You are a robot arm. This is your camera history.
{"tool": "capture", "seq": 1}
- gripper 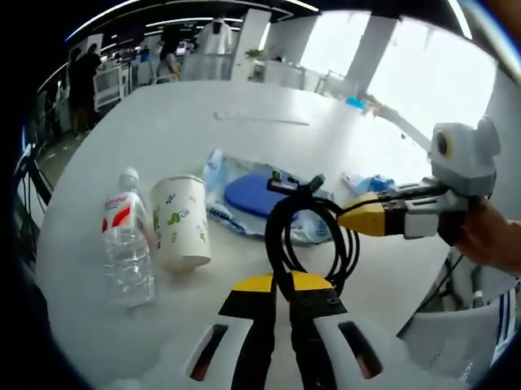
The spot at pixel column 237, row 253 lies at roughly 19 centimeters from the camera.
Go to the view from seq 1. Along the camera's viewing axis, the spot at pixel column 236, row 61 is 221 centimeters out.
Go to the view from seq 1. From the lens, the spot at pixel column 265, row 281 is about 9 centimeters away.
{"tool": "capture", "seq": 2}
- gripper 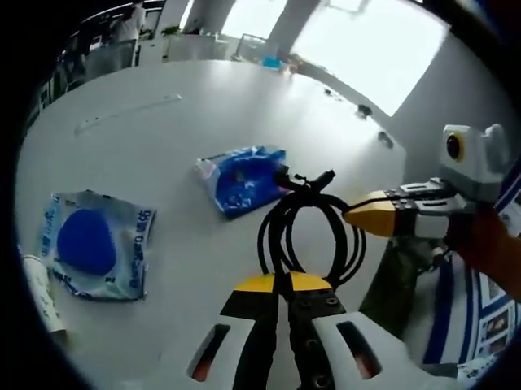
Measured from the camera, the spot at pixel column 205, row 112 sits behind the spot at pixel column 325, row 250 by 9 centimeters.
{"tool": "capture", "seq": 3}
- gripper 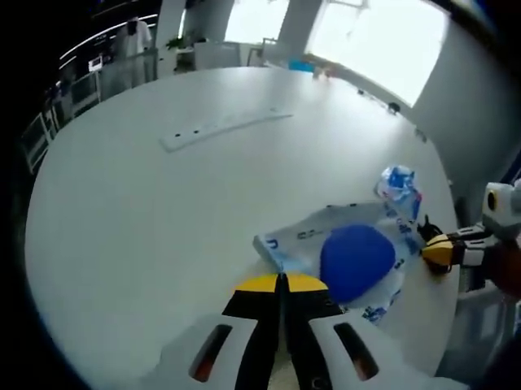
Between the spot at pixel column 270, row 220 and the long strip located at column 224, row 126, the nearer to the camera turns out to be the spot at pixel column 270, row 220.
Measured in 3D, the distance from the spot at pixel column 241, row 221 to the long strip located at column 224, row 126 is 20 centimeters.
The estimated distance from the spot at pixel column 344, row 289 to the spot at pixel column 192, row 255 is 14 centimeters.
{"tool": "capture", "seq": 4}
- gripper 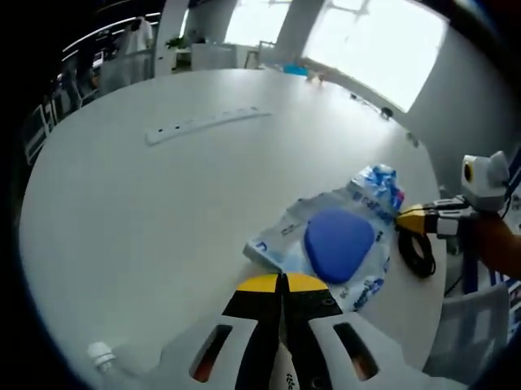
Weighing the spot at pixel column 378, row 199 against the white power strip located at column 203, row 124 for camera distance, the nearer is the spot at pixel column 378, row 199.
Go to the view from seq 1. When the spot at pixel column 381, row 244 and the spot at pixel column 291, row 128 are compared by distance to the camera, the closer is the spot at pixel column 381, row 244.
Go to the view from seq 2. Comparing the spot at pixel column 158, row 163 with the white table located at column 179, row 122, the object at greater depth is the white table located at column 179, row 122.
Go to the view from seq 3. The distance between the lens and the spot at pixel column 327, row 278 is 13 centimeters.
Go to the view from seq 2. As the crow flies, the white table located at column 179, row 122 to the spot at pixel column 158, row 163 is 12 centimeters.
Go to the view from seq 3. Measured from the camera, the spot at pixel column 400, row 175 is 30 centimeters away.
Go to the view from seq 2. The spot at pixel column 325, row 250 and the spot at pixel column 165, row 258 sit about 21 centimeters from each other.
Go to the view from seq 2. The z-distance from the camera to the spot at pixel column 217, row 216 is 20 centimeters.
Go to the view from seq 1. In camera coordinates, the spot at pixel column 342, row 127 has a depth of 62 centimeters.
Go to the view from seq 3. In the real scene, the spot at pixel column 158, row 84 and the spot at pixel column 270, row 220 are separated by 68 centimeters, point to point.
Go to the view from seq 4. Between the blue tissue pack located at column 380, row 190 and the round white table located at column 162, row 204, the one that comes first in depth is the round white table.
